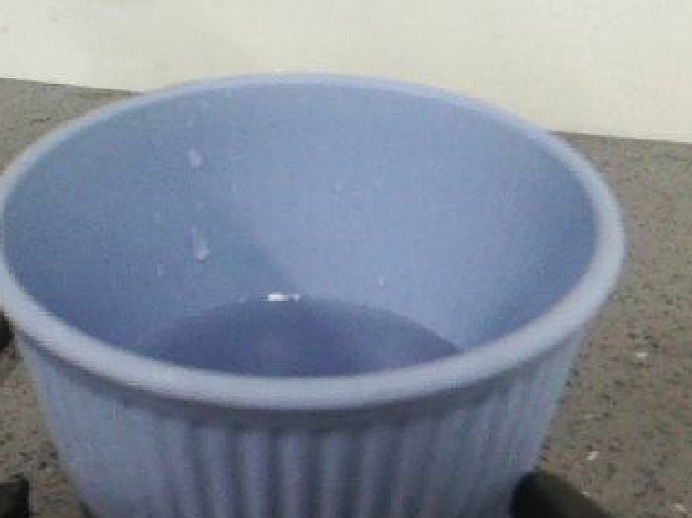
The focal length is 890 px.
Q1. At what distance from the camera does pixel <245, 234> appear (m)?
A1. 0.143 meters

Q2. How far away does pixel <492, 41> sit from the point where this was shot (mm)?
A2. 371 millimeters

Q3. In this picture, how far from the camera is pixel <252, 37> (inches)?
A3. 15.3 inches

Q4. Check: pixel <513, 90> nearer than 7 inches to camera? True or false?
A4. False

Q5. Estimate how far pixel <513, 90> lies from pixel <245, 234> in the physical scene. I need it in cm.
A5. 26.0 centimeters

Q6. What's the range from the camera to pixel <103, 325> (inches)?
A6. 5.0 inches

